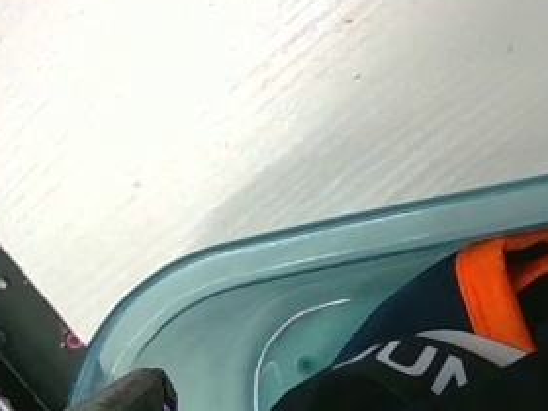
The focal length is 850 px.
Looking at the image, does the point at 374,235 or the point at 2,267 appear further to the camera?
the point at 2,267

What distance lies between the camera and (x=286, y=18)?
33.4 centimetres

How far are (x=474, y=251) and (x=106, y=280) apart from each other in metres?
0.166

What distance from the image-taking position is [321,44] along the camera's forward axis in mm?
332

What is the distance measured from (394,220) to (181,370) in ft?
0.485

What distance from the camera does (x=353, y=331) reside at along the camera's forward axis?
337 mm

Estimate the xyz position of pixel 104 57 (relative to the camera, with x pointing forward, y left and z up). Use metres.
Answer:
(0.356, 0.065, 0.058)

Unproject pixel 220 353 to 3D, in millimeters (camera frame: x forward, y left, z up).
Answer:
(352, 21, -61)

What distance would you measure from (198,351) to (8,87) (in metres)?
0.132

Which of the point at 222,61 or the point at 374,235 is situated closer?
the point at 374,235

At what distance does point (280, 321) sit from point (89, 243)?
8.8 cm

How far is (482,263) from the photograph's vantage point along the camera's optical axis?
0.268m

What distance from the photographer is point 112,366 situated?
27.5 cm

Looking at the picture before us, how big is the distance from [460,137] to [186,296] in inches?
4.87

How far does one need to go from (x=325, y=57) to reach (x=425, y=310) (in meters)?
0.107

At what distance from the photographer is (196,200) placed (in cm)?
35.2

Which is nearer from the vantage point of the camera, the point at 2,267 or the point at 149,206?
the point at 149,206

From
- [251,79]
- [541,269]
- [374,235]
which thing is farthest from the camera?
[251,79]

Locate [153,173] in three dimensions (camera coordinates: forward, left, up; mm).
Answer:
(355, 47, 12)

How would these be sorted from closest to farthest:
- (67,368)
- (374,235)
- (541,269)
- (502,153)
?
(374,235) < (541,269) < (502,153) < (67,368)

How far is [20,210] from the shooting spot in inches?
14.68

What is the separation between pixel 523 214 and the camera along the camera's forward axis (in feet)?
0.766

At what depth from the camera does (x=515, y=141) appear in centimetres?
31.5
